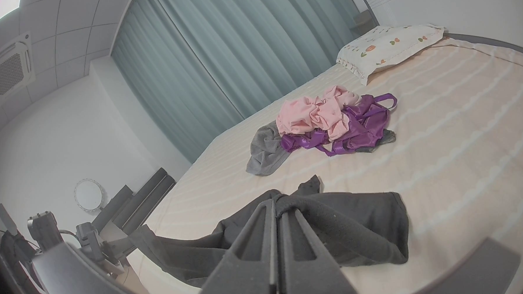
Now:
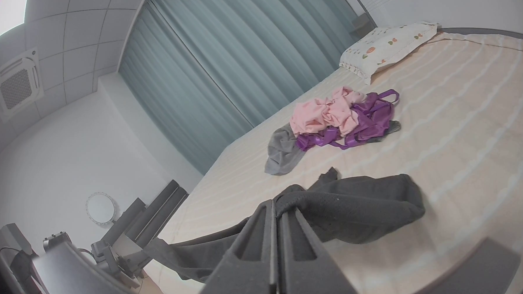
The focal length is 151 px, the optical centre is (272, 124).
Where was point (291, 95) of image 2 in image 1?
[285, 89]
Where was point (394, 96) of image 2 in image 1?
[391, 101]
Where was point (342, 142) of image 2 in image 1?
[329, 147]
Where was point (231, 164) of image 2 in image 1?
[217, 157]
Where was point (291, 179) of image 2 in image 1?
[271, 182]
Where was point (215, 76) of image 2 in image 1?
[208, 64]
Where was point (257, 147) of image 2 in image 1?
[243, 142]
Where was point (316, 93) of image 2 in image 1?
[308, 90]
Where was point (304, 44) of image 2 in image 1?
[301, 37]
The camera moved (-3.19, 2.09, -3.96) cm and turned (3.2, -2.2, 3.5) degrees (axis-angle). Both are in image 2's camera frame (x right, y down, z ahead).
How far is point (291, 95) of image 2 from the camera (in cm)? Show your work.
Same point in image 1: (285, 89)
Lens distortion: small
With the camera's turn undone = (285, 89) rotated by (-3.2, 2.2, -3.5) degrees = (289, 97)
Disparity in x = 289 - 291 = -2 px, too small to triangulate
Estimated depth ≈ 167.1 cm
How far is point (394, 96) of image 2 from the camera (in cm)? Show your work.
Same point in image 1: (391, 101)
Lens distortion: too large to triangulate
Estimated depth ≈ 38.3 cm
